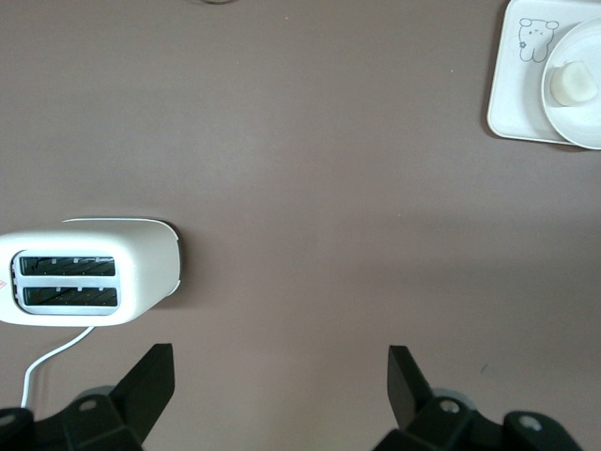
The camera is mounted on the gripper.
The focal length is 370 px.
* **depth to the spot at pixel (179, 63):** 586 millimetres
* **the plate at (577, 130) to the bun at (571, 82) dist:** 76 millimetres
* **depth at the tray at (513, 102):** 577 millimetres
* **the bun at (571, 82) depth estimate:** 556 millimetres
